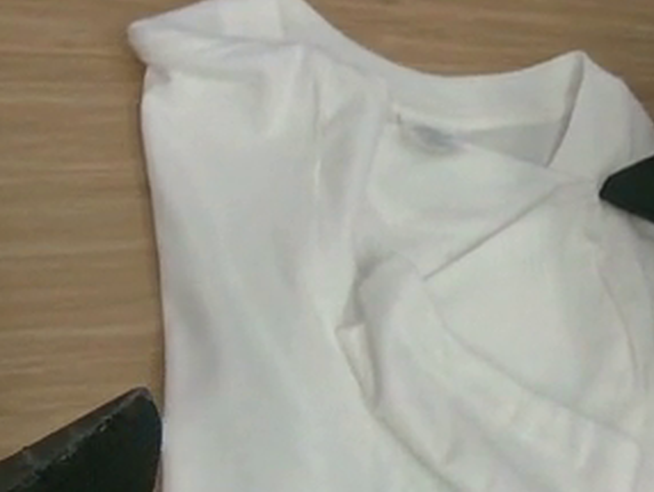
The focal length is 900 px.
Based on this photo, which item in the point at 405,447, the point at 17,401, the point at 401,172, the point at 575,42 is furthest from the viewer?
the point at 575,42

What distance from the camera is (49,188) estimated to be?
0.366m

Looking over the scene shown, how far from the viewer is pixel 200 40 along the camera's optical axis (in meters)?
0.398

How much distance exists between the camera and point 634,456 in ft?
1.283

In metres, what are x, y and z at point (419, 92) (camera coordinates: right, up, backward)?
(0.044, 0.071, -0.423)

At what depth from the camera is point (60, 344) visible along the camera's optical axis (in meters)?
0.347

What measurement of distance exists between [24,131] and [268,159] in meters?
0.095

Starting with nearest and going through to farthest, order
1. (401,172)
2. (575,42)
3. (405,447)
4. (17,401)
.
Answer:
(17,401) < (405,447) < (401,172) < (575,42)

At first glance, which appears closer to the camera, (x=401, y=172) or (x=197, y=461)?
(x=197, y=461)

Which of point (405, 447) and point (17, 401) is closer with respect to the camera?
point (17, 401)

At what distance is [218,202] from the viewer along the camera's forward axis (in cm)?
37.8

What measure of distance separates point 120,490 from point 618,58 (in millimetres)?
405

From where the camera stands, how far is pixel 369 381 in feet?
1.217

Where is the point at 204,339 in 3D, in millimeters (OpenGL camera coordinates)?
(-47, -37, -359)

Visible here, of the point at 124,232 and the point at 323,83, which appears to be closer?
the point at 124,232

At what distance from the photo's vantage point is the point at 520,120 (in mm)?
436

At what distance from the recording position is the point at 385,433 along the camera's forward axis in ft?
1.197

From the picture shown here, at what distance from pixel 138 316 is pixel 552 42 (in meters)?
0.252

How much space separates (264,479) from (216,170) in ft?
0.417

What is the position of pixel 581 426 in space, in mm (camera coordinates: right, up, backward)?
(114, -81, -389)

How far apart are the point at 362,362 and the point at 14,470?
0.873ft

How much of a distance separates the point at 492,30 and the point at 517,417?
19.5 centimetres

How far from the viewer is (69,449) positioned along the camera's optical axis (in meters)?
0.120
